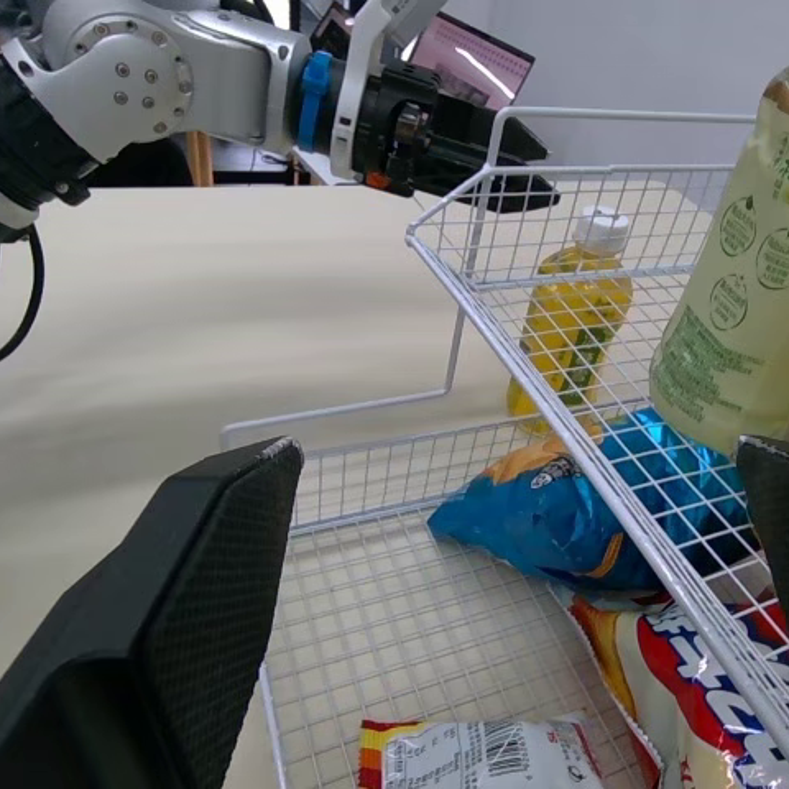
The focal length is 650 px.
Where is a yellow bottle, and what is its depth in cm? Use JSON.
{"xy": [574, 319], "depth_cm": 37.2}
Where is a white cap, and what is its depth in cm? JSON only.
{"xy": [604, 230], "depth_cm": 35.8}
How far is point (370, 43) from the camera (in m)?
0.305
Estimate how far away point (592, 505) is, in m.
0.254
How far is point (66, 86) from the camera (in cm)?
28.0
